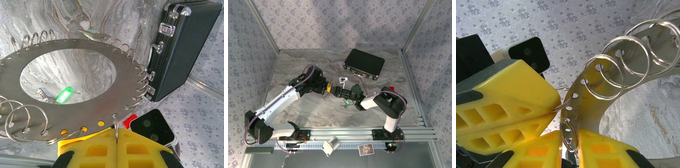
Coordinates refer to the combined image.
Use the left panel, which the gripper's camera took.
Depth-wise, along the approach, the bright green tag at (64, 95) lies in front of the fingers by 7.4 inches.
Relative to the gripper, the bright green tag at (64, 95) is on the left.
